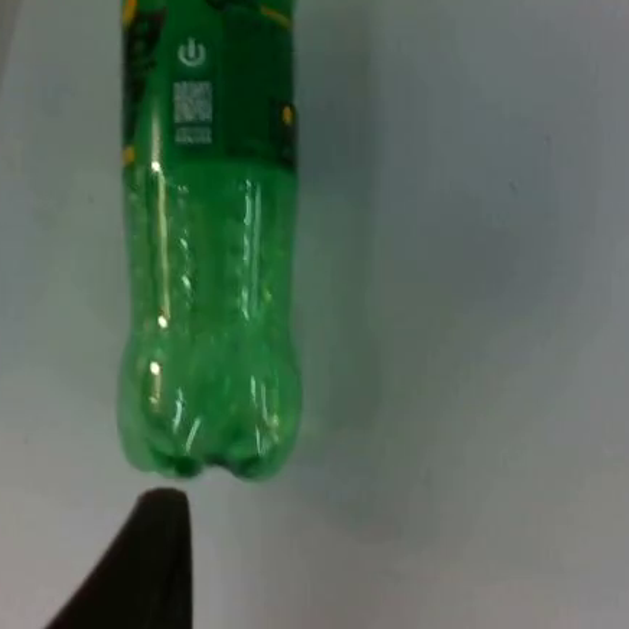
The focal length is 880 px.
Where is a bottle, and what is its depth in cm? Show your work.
Location: (211, 390)
Endpoints: (124, 208), (296, 208)
Span in the image = 296 - 124 = 172 px
Actual span ~ 5.6 cm
Distance from the camera = focal length * actual span / span in the image = 880 * 5.6 / 172 = 28.7 cm
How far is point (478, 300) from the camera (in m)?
0.334
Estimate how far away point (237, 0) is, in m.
0.276
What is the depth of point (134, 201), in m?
0.285
